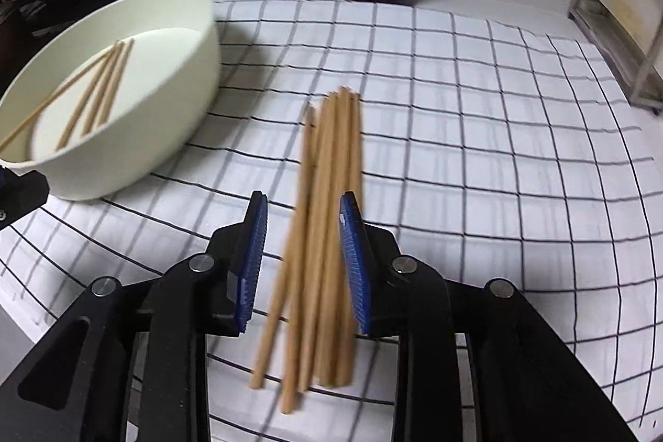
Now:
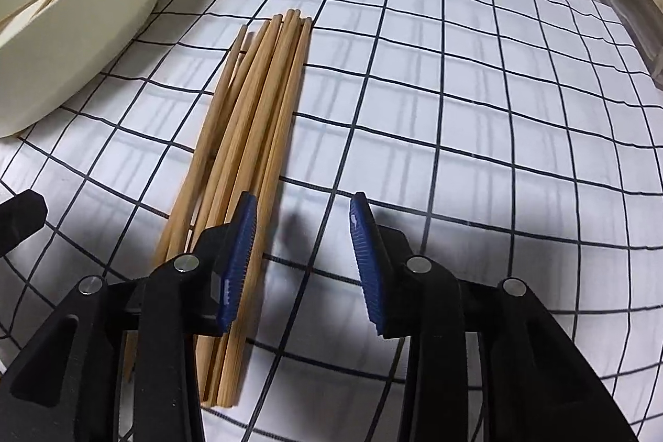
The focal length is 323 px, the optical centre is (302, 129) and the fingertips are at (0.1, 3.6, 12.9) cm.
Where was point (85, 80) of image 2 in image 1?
[172, 149]
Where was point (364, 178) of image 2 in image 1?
[418, 217]
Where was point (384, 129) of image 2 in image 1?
[426, 178]
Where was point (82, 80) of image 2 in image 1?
[169, 150]
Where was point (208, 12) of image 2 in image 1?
[269, 88]
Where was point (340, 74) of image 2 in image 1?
[389, 139]
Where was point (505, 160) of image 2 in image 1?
[512, 191]
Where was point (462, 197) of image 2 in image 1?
[484, 224]
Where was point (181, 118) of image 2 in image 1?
[272, 181]
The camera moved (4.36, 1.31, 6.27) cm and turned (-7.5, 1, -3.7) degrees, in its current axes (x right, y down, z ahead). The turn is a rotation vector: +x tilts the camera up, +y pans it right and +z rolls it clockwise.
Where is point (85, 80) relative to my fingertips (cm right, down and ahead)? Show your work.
In image 1: (172, 149)
Lens distortion: too large to triangulate
Estimated depth ≈ 19.6 cm
Right of the camera ≈ -15.9 cm
Down from the camera ≈ -3.6 cm
From the fingertips = (right, down, depth) - fingertips = (-15.9, -3.6, 19.6) - (0.1, 3.6, 12.9) = (-16.0, -7.2, 6.7) cm
Is that point where the fingertips would close? no
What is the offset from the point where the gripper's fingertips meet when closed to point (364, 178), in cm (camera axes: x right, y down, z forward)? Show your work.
In image 1: (418, 217)
Lens distortion: too large to triangulate
Estimated depth ≈ 15.5 cm
Right of the camera = (x - centre x) * depth / focal length = (364 - 302) * 15.5 / 323 = 3.0 cm
Down from the camera = (y - centre y) * depth / focal length = (178 - 129) * 15.5 / 323 = 2.4 cm
From the fingertips = (right, down, depth) - fingertips = (3.0, 2.4, 15.5) - (0.1, 3.6, 12.9) = (2.9, -1.2, 2.6) cm
Is that point where the fingertips would close? no
